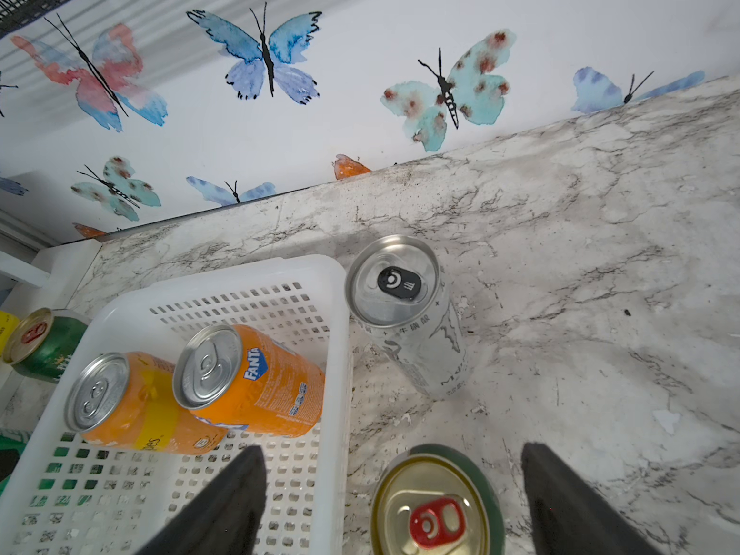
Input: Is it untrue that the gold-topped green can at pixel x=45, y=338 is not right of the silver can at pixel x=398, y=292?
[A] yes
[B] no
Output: B
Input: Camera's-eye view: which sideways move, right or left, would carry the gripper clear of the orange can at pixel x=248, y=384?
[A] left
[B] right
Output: B
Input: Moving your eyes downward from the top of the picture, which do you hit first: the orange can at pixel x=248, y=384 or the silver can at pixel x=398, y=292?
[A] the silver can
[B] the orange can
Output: A
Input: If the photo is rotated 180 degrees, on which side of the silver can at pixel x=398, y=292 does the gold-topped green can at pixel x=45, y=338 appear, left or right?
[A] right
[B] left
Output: A
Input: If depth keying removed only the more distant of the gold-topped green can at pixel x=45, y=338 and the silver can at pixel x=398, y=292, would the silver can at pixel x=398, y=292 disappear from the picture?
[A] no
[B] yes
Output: A
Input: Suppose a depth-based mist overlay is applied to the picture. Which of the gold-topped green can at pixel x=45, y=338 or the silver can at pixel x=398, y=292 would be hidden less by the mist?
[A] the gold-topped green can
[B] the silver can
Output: B
